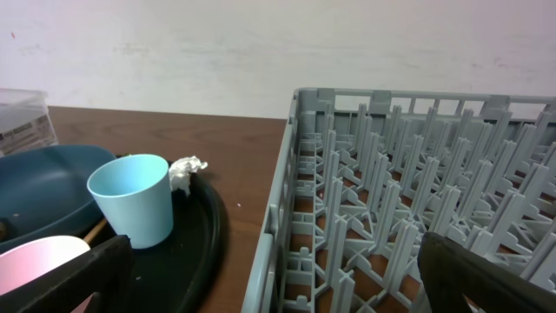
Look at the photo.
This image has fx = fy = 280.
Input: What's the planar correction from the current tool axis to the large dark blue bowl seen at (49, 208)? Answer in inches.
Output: It's 11.6in left and 5.6in down.
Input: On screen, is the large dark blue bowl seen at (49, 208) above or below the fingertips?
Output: The large dark blue bowl seen at (49, 208) appears above the fingertips in the picture.
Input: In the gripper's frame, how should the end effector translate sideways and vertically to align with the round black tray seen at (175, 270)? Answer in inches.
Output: It's 4.1in left and 6.1in down in the gripper's frame.
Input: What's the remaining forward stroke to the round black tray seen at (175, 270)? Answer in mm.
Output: Looks like 139mm.
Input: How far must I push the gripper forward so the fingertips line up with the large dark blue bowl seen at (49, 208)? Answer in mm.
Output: 227mm or so.
